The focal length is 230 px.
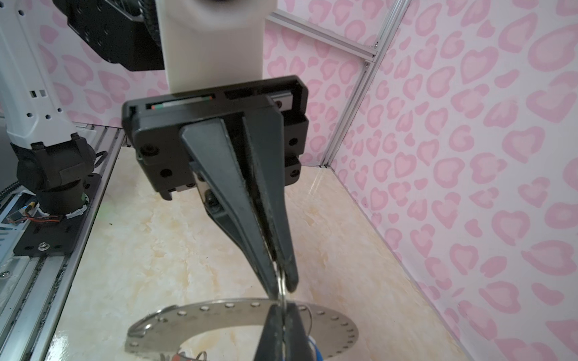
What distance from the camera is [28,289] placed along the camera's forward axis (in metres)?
0.311

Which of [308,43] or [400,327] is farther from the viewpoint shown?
[308,43]

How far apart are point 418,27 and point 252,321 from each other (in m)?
0.834

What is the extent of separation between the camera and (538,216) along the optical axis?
43.0 centimetres

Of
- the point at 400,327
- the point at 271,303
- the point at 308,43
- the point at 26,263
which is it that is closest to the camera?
the point at 271,303

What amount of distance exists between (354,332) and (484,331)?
0.555 metres

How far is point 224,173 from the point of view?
0.100 meters

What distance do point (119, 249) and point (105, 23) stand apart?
36.4 centimetres

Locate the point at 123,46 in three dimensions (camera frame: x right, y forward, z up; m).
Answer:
(-0.122, 0.166, 0.092)

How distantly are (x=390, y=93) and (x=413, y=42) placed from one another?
0.138 m

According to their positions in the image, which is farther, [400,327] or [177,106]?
[400,327]

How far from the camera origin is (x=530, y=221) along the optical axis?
1.439 ft

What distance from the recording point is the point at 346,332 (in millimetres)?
125

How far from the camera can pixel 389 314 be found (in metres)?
0.485

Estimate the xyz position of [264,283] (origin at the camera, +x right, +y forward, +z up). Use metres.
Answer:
(-0.010, 0.091, -0.040)

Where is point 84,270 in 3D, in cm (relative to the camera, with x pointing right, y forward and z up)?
(-33.2, 35.0, -13.7)

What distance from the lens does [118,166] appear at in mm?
544

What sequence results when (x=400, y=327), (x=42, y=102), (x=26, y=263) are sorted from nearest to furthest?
(x=42, y=102), (x=26, y=263), (x=400, y=327)

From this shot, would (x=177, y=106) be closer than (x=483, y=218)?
Yes

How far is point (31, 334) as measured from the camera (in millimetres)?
275

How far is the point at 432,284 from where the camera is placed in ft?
1.893

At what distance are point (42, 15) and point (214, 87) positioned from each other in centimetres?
68.3

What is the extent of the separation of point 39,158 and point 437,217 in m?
0.788
